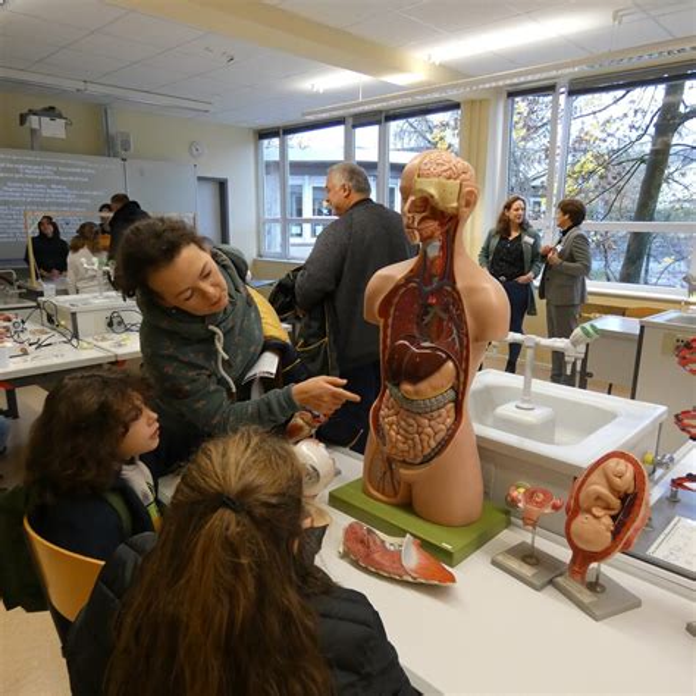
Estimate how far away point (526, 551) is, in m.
1.03
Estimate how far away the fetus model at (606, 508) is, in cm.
91.3
